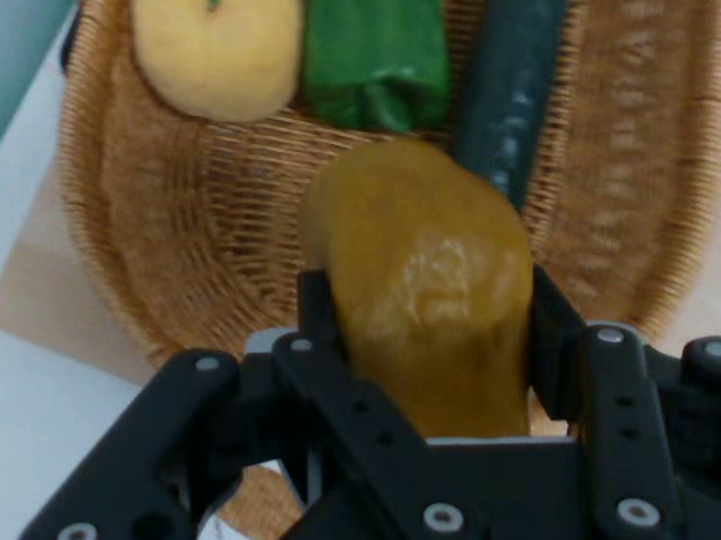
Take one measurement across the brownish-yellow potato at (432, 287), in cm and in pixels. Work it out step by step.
True span ≈ 4.2 cm
Edges: (332, 287), (531, 287)
Span in pixels = 531 − 332 = 199 px
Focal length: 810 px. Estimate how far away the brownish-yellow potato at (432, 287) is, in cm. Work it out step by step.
Distance from the camera = focal length × true span ÷ span in pixels = 810 × 4.2 ÷ 199 = 17.1 cm
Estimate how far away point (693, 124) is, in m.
0.328
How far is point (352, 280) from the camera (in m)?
0.173
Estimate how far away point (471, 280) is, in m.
0.168
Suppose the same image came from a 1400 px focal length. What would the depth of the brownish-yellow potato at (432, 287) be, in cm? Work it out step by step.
Distance from the camera = focal length × true span ÷ span in pixels = 1400 × 4.2 ÷ 199 = 29.5 cm
